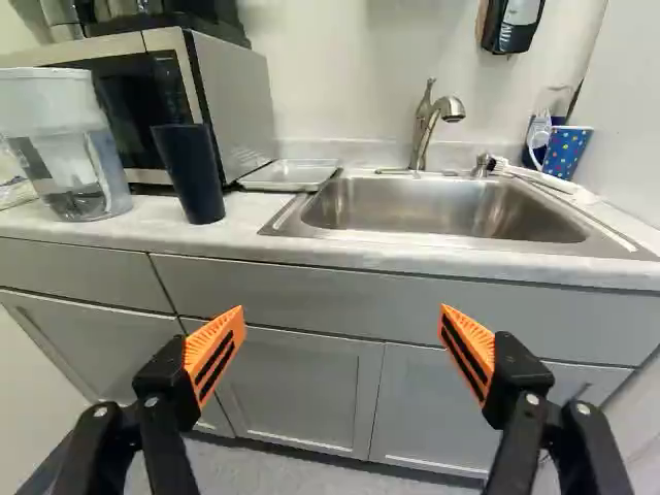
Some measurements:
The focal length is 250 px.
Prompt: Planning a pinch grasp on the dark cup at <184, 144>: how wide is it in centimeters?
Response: Somewhere near 7.8 cm.

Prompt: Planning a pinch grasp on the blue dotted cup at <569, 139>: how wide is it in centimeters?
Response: Somewhere near 8.4 cm.

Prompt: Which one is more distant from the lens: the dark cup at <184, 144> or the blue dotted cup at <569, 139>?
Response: The blue dotted cup sits farther back.

